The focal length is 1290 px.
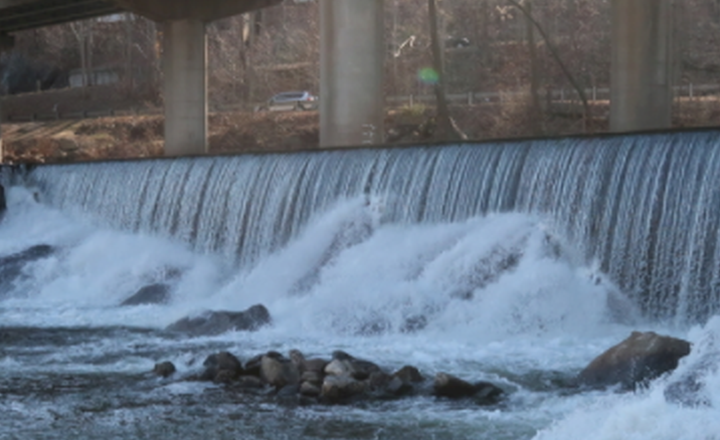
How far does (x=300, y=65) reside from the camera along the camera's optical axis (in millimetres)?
64278

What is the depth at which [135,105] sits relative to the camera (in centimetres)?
6545

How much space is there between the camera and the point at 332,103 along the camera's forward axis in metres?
30.8

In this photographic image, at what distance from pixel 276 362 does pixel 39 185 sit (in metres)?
20.4

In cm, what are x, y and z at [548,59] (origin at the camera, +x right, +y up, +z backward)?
(752, 643, -5173)

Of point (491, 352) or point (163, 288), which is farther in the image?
point (163, 288)

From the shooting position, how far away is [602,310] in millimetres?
18254

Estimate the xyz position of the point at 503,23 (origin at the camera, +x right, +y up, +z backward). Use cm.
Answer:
(636, 871, -5731)

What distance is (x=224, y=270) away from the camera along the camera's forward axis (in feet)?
84.6

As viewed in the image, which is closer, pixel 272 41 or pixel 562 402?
pixel 562 402

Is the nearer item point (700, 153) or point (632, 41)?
point (700, 153)

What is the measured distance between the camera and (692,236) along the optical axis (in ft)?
58.3

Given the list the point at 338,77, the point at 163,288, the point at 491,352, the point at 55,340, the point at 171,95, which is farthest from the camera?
the point at 171,95

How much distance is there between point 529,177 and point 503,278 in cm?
199

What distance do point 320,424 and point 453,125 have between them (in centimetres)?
3435

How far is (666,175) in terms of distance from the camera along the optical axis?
18.3 metres

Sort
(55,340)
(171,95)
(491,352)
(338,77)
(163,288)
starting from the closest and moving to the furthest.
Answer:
(491,352) → (55,340) → (163,288) → (338,77) → (171,95)

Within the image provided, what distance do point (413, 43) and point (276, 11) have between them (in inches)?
811

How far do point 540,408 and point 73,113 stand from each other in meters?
53.9

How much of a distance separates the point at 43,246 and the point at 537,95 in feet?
74.1

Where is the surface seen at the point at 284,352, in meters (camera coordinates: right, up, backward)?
(-1.00, -1.76, -17.20)

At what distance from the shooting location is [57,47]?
75.3 metres

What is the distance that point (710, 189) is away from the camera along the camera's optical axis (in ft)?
58.0
